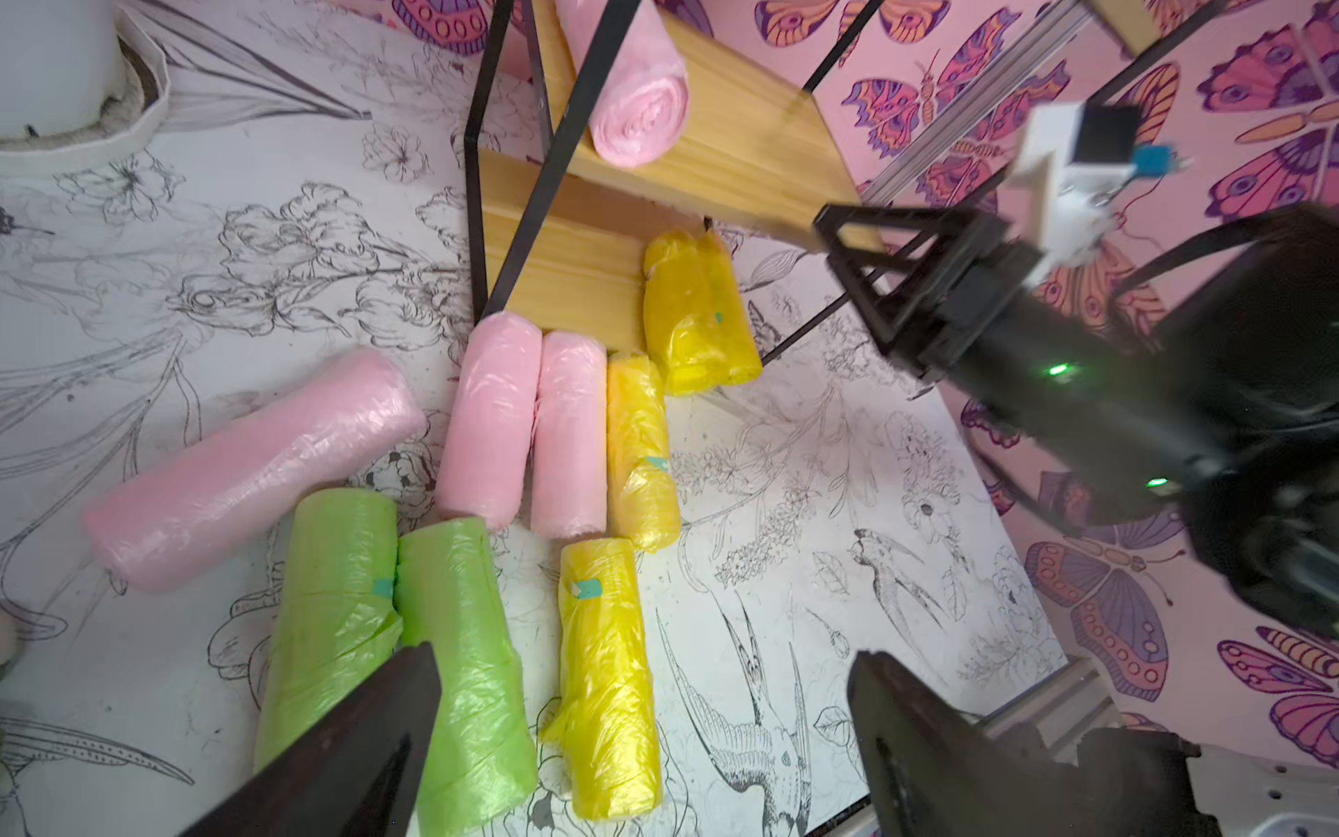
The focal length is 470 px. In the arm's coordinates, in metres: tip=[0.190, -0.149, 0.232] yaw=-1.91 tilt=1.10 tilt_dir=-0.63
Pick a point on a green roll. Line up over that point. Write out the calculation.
Green roll: pixel (337, 629)
Where the gripper would land: (465, 702)
Offset right in the picture ≈ -0.062 m
Offset up in the picture ≈ 0.027 m
Picture right, in the arm's axes = (cos(yaw), sin(yaw)) = (cos(-1.91), sin(-1.91)) = (-0.333, -0.943)
Picture up, in the arm's axes = (-sin(yaw), cos(yaw)) = (0.943, -0.333)
Move = offset right · picture right + offset up · picture up = -0.062 · (-0.333, -0.943) + 0.027 · (0.943, -0.333) = (0.046, 0.049) m
Goal = tip + move = (0.190, -0.149) + (0.046, 0.049) = (0.236, -0.100) m
Distance to move = √(0.046² + 0.049²) = 0.067 m
Lined up to begin with (within 0.02 m)? 0.067 ≥ 0.02, so no
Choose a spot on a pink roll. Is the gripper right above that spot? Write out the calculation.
Pink roll: pixel (174, 518)
Where the gripper would land: (465, 702)
Offset right in the picture ≈ -0.137 m
Offset up in the picture ≈ 0.065 m
Picture right, in the arm's axes = (cos(yaw), sin(yaw)) = (cos(-1.91), sin(-1.91)) = (-0.333, -0.943)
Picture up, in the arm's axes = (-sin(yaw), cos(yaw)) = (0.943, -0.333)
Move = offset right · picture right + offset up · picture up = -0.137 · (-0.333, -0.943) + 0.065 · (0.943, -0.333) = (0.107, 0.108) m
Goal = tip + move = (0.190, -0.149) + (0.107, 0.108) = (0.297, -0.041) m
Distance to move = √(0.107² + 0.108²) = 0.152 m
Lined up (within 0.02 m)? 0.152 ≥ 0.02, so no
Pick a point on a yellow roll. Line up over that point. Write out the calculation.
Yellow roll: pixel (644, 495)
Where the gripper would land: (465, 702)
Offset right in the picture ≈ 0.099 m
Offset up in the picture ≈ 0.120 m
Picture right, in the arm's axes = (cos(yaw), sin(yaw)) = (cos(-1.91), sin(-1.91)) = (-0.333, -0.943)
Picture up, in the arm's axes = (-sin(yaw), cos(yaw)) = (0.943, -0.333)
Move = offset right · picture right + offset up · picture up = 0.099 · (-0.333, -0.943) + 0.120 · (0.943, -0.333) = (0.080, -0.133) m
Goal = tip + move = (0.190, -0.149) + (0.080, -0.133) = (0.270, -0.282) m
Distance to move = √(0.080² + (-0.133)²) = 0.155 m
Lined up to begin with (within 0.02 m)? 0.155 ≥ 0.02, so no
